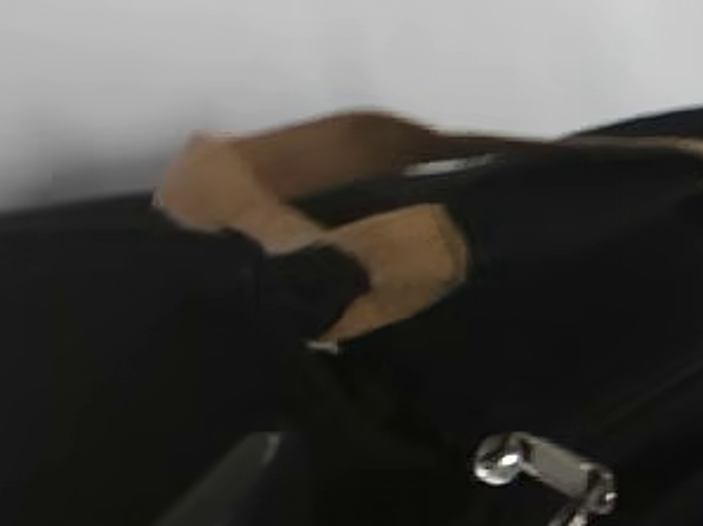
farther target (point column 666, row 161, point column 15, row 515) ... point column 666, row 161
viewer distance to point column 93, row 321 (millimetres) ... 216
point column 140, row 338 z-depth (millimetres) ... 215
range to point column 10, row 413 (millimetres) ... 213
